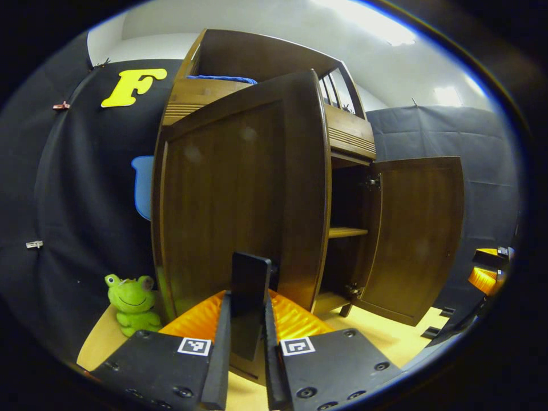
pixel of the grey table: No grey table in view.
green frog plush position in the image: <132, 302>
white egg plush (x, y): No white egg plush visible.
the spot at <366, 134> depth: 47.6 cm.
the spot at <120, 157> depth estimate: 54.2 cm.
